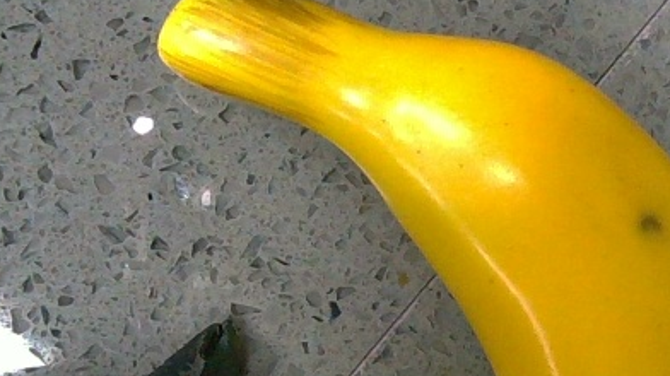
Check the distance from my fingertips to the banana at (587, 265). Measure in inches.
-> 0.9 inches.
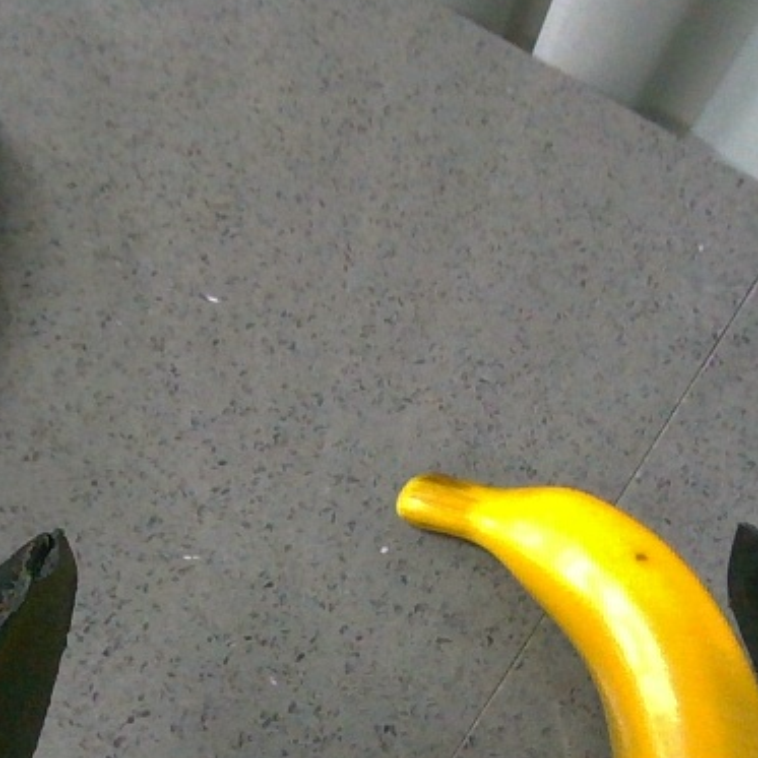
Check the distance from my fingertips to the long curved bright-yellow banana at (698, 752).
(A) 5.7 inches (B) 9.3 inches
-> (A)
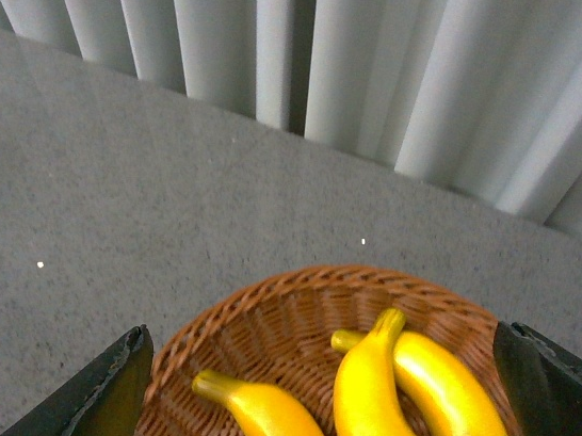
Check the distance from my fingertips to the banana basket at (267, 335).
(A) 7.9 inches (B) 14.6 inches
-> (A)
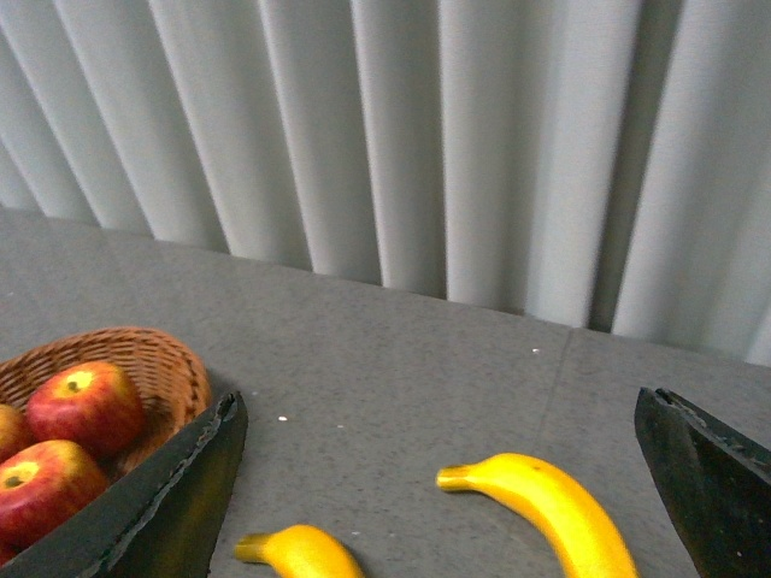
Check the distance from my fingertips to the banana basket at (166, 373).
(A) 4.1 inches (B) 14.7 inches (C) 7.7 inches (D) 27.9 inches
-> (B)
